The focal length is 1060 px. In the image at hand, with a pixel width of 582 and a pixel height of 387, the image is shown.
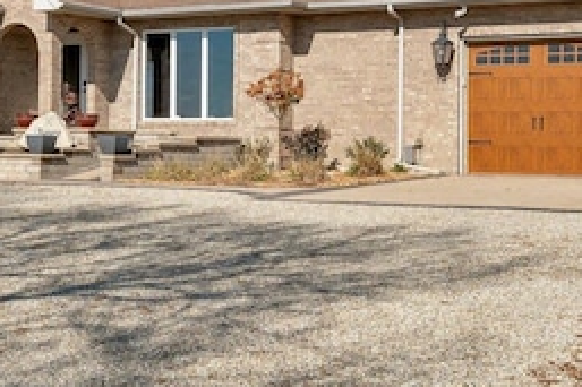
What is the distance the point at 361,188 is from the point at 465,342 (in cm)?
1012

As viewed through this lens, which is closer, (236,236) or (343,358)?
(343,358)

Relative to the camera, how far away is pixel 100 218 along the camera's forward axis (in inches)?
505

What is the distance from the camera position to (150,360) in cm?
666

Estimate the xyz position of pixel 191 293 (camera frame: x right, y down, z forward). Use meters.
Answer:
(-0.80, 0.79, 8.53)

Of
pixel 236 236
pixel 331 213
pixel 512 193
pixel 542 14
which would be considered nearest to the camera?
pixel 236 236

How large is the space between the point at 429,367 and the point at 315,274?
2.89 m

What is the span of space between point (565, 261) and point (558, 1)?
11.5m

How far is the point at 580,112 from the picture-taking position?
20.7 m

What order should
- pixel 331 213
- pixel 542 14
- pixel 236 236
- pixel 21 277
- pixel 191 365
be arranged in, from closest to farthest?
pixel 191 365 → pixel 21 277 → pixel 236 236 → pixel 331 213 → pixel 542 14

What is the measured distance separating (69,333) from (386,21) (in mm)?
15835

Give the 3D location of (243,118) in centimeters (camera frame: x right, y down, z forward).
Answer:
(-102, -161, 2261)

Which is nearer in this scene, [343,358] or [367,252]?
[343,358]

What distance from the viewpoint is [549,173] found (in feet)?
68.8

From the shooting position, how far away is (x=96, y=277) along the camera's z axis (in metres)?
9.04

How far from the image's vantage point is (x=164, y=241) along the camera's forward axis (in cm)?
1104

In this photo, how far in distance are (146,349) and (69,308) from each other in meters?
1.24

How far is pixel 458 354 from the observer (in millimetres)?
6803

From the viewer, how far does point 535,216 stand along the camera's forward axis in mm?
13126

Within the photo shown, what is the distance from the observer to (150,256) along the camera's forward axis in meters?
10.1

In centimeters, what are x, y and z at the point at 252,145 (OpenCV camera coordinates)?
(-79, -98, 2156)

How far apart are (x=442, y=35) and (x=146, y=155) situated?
642 cm

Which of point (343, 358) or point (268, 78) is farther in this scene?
point (268, 78)
